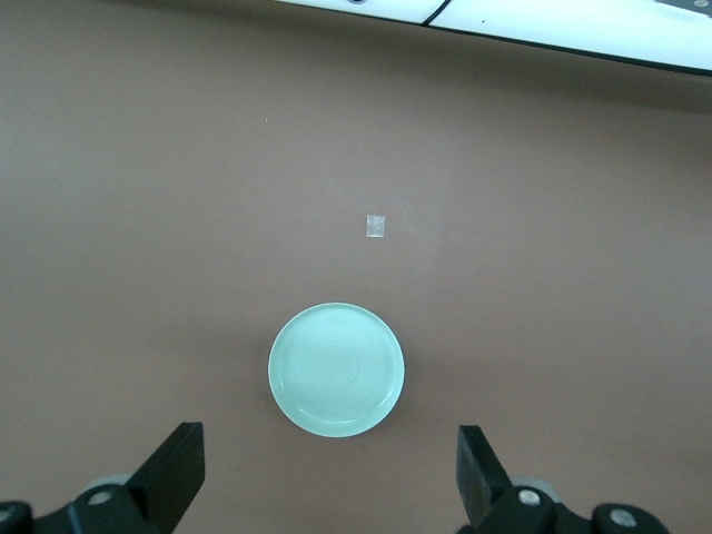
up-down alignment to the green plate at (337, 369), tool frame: 11.2 cm down
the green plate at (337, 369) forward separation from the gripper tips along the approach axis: 42.8 cm
